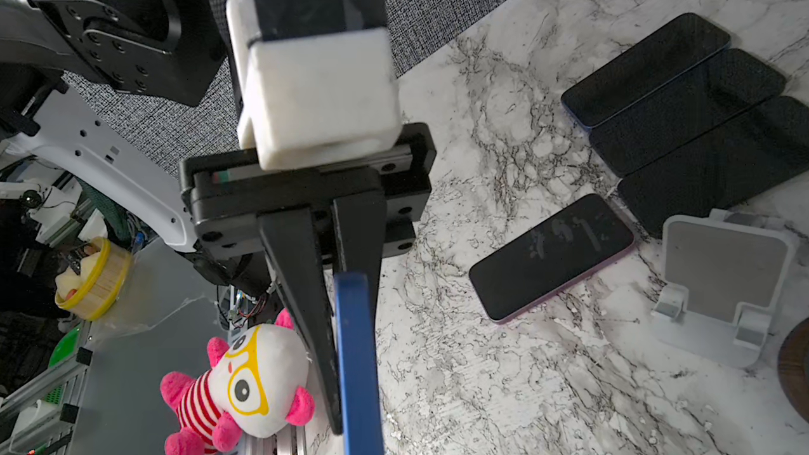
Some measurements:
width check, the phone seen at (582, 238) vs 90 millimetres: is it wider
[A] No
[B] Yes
[A] No
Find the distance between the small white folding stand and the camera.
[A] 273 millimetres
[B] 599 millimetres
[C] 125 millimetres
[A] 273 millimetres
